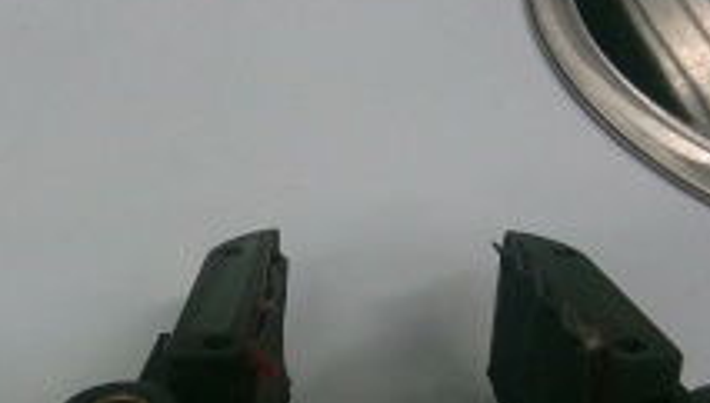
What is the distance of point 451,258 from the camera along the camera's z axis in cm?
12.7

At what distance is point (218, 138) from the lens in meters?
0.145

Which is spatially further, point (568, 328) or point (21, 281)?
point (21, 281)

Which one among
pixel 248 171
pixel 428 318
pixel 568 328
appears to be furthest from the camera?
pixel 248 171

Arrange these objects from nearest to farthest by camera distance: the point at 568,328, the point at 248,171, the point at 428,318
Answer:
1. the point at 568,328
2. the point at 428,318
3. the point at 248,171

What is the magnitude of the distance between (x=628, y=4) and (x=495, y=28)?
0.028 meters

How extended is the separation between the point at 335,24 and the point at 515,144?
5.1 centimetres

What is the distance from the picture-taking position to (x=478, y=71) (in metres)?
0.155

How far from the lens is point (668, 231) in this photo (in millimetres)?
129

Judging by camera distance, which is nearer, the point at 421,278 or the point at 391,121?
the point at 421,278

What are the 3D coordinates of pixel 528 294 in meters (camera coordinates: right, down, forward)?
(0.020, 0.011, 0.084)

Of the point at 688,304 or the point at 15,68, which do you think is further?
the point at 15,68

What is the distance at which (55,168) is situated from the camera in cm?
14.1

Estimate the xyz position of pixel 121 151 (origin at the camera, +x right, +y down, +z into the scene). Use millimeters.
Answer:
(-46, -10, 144)

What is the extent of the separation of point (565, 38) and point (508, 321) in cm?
8.5

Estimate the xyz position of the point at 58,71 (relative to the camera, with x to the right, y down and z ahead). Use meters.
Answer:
(-0.065, -0.028, 0.158)

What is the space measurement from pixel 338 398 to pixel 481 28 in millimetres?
91

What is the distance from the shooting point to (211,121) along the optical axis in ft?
0.487

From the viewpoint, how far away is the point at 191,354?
0.216 feet

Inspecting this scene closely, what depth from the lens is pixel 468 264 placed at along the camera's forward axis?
0.414 ft

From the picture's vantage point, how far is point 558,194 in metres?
0.135

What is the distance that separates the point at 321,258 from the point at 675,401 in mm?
71
